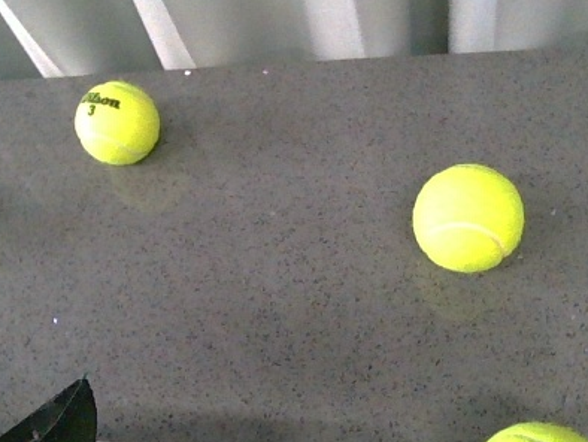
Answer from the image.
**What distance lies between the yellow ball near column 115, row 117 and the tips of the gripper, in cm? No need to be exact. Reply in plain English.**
The distance separating the yellow ball near column 115, row 117 from the fingertips is 42 cm.

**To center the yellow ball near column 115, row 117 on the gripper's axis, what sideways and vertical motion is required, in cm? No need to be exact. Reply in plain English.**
The alignment correction needed for the yellow ball near column 115, row 117 in the gripper's frame is 15 cm to the left and 6 cm down.

